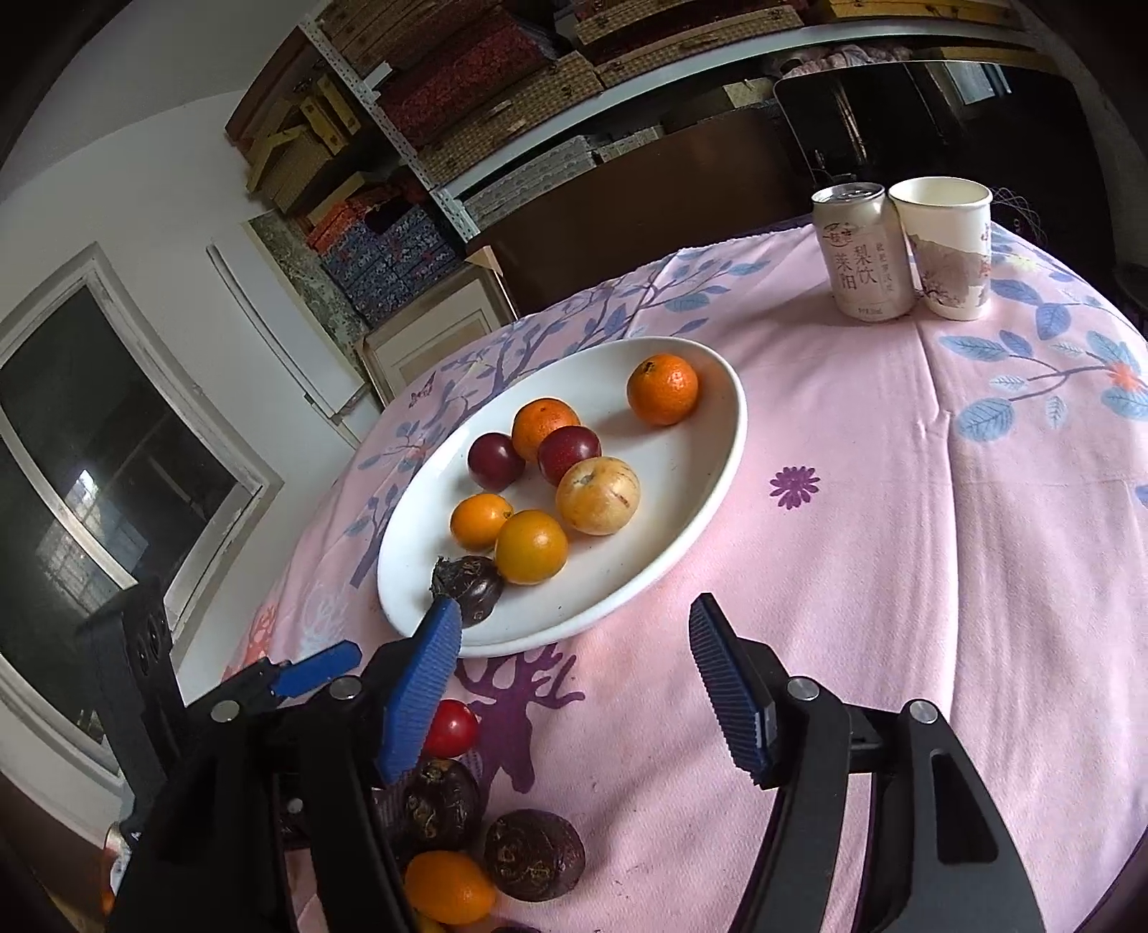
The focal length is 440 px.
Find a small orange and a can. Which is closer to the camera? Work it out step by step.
Small orange: at (664, 383), depth ≈ 24.7 cm
Can: at (854, 218), depth ≈ 19.4 cm
Depths: 19.4 < 24.7
Answer: can
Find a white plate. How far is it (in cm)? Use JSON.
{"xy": [683, 464], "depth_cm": 24.0}
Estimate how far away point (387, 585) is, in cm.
25.6
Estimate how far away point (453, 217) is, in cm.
106.7
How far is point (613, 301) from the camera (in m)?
0.46
